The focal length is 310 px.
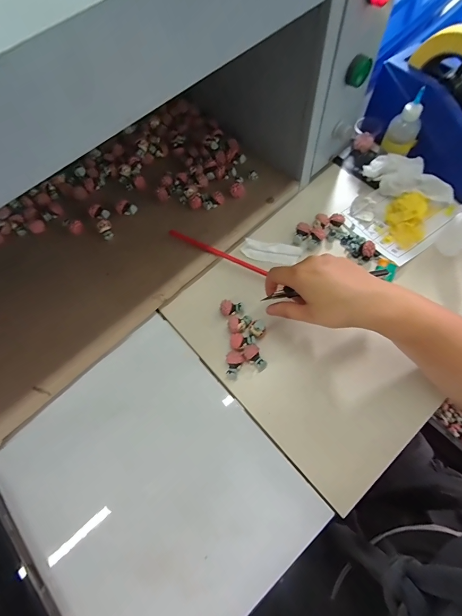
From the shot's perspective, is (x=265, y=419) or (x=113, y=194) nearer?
(x=265, y=419)

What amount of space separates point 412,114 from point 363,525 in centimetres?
51.8

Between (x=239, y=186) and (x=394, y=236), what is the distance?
0.709ft

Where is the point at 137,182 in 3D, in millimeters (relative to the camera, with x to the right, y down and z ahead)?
(-136, -181, 444)

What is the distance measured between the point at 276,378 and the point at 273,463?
0.088 meters

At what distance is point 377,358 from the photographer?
343 millimetres

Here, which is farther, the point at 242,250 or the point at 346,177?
the point at 346,177

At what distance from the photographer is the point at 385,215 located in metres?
0.423

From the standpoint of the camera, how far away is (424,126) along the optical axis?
0.392 m

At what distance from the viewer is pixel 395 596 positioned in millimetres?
238

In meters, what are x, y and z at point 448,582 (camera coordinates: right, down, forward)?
(0.156, 0.196, 0.219)

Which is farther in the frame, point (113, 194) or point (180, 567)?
point (113, 194)

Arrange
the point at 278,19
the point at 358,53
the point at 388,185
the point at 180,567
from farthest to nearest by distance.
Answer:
the point at 388,185
the point at 358,53
the point at 180,567
the point at 278,19

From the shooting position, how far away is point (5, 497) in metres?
0.323

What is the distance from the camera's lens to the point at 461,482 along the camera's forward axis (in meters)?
0.457

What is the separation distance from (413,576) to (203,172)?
0.484 metres

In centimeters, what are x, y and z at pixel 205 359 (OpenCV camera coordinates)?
(-3.1, 6.1, 36.4)

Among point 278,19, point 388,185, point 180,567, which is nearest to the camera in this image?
point 278,19

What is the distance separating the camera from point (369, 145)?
46.9 centimetres

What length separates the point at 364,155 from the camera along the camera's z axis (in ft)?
1.518

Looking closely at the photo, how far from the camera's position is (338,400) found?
336mm

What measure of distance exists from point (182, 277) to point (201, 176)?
0.507ft

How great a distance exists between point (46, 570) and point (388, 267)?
0.492m
